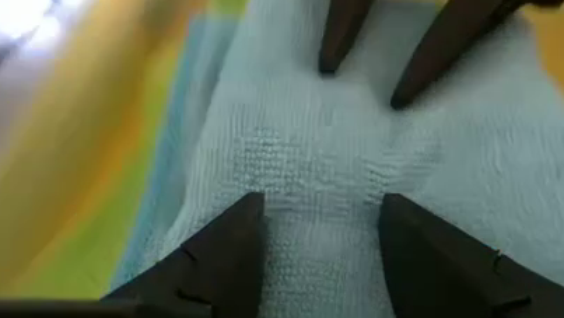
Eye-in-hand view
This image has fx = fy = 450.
When the spot at x=466, y=189 and the spot at x=112, y=139 are compared by distance to the camera, the closer is the spot at x=466, y=189.
The range from the camera to the spot at x=18, y=49 is 1762 millimetres.
A string stretched from the spot at x=416, y=130 to the spot at x=181, y=178 would measure 67 millimetres.
